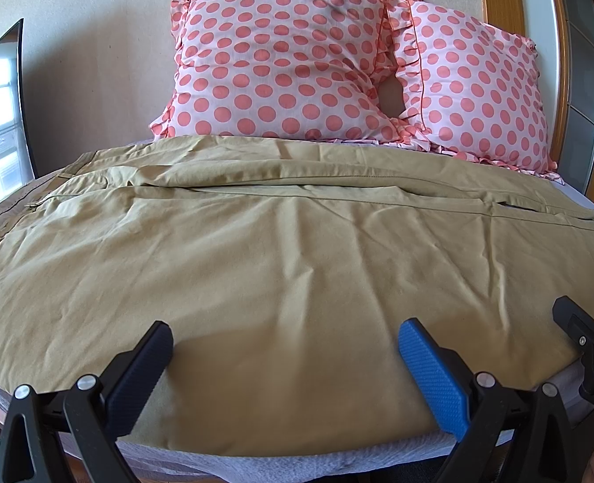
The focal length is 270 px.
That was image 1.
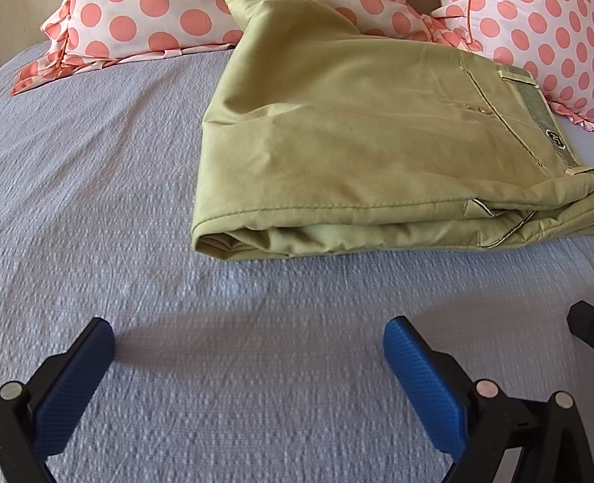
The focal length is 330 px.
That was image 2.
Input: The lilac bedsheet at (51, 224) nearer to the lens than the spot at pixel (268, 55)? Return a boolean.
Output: True
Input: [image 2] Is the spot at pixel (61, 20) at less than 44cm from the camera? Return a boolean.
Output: True
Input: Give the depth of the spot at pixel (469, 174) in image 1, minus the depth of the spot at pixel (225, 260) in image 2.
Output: 16.6cm
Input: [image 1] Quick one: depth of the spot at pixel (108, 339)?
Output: ~10.0cm
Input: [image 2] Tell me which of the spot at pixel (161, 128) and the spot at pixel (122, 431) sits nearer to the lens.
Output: The spot at pixel (122, 431)
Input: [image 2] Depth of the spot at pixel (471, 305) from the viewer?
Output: ~13.3cm
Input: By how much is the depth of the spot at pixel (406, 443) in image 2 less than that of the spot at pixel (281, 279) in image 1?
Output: 4.6cm
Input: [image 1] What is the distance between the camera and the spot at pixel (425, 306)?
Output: ~12.6cm
